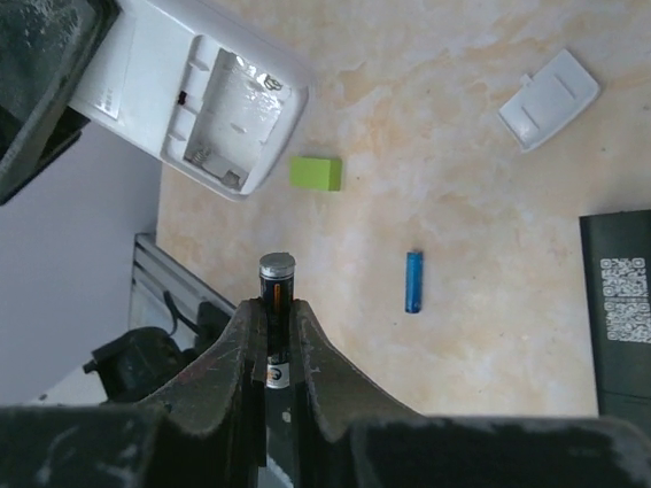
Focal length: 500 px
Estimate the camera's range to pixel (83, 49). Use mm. 127 mm
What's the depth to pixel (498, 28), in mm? 300 mm
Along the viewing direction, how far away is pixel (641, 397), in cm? 24.8 cm
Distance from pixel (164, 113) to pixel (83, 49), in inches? 1.1 in
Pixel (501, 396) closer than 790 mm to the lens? yes
